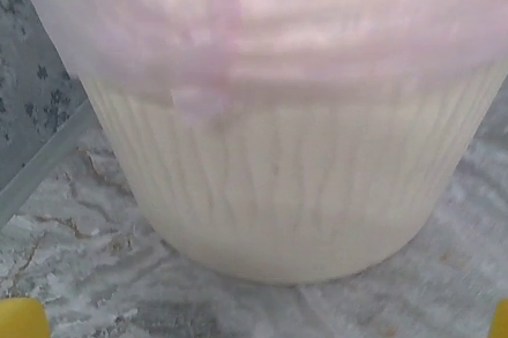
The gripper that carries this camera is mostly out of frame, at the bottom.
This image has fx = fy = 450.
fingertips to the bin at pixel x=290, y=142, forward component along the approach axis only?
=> Approximately 7.4 cm
